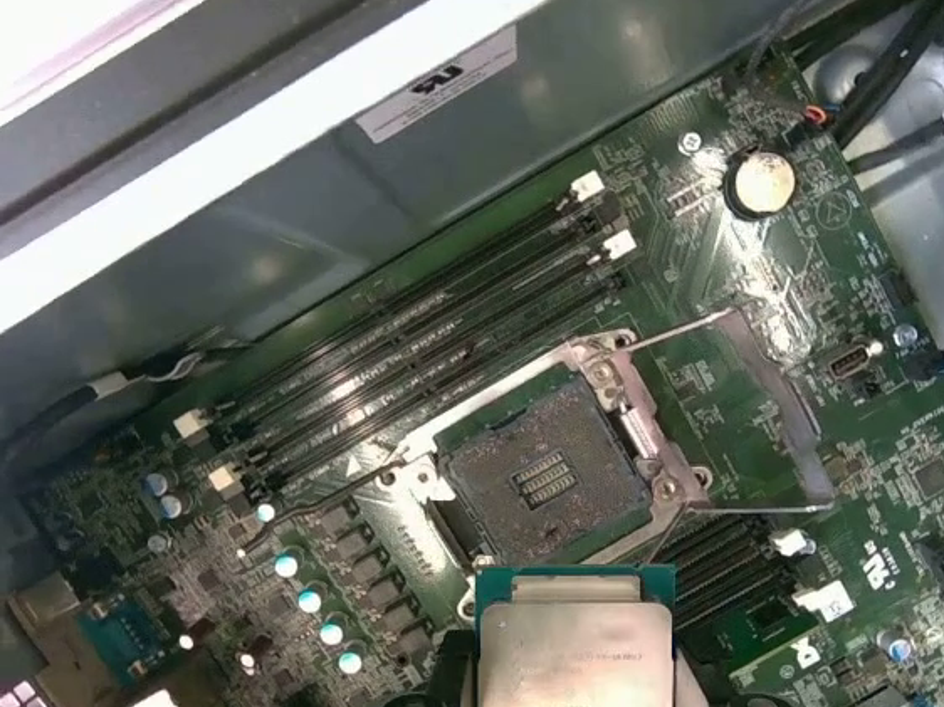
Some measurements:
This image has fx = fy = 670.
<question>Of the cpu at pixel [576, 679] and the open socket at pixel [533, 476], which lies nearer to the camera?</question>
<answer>the cpu</answer>
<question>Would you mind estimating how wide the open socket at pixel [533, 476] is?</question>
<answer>approx. 0.068 m</answer>
